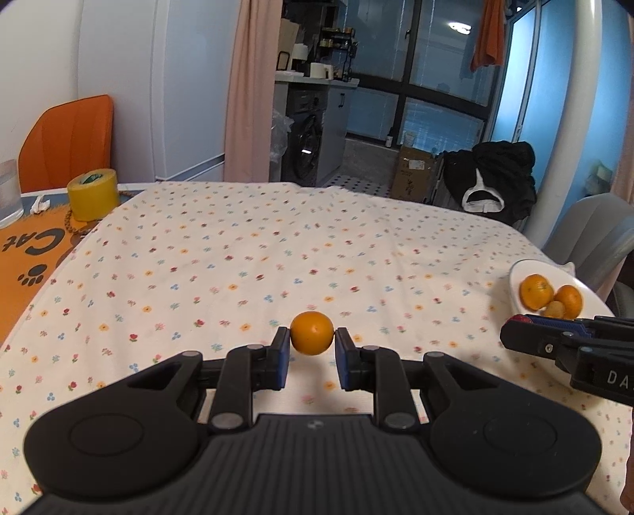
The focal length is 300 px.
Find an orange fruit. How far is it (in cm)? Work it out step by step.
Location: (311, 328)
Edges: (312, 311), (312, 355)
Apparent span = 355 - 311 = 44 px
Physical span ≈ 2.4 cm
Distance from the camera = focal length × physical span / apparent span = 300 × 2.4 / 44 = 16.4 cm
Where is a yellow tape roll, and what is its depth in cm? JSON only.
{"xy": [93, 193], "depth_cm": 30.8}
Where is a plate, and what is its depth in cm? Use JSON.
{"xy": [522, 269], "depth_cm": 28.6}
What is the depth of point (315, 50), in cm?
217.2
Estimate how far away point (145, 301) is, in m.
0.224
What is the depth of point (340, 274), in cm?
29.1
